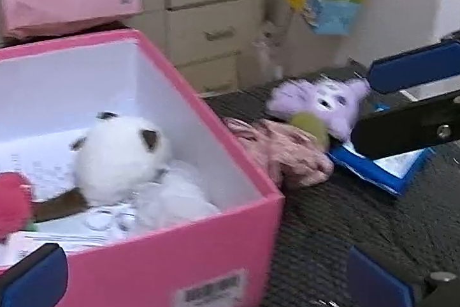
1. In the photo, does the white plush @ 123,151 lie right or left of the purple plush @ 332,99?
left
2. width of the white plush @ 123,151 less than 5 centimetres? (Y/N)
N
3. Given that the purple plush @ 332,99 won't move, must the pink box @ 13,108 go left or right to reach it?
right
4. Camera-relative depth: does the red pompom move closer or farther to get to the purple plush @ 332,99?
farther
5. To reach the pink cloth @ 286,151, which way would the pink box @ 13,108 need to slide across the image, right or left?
right
